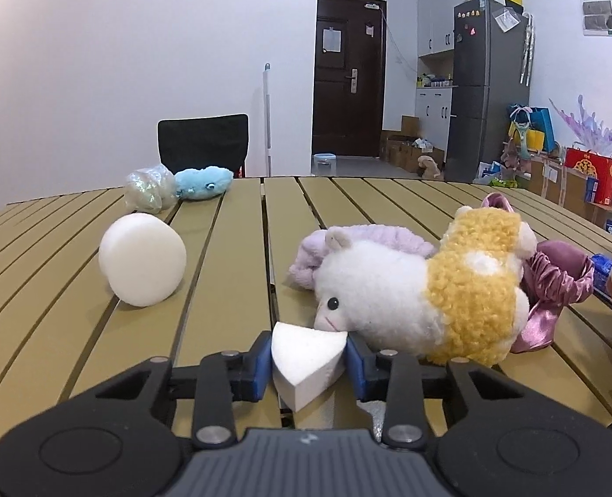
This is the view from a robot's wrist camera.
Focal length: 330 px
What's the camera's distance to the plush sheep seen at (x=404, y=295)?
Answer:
14.8 centimeters
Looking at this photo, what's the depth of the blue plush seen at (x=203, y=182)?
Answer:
43.2 centimeters
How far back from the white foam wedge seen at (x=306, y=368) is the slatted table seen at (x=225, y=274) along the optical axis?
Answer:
12.7 centimeters
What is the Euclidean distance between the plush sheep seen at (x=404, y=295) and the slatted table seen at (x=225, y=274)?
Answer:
15.1 centimeters
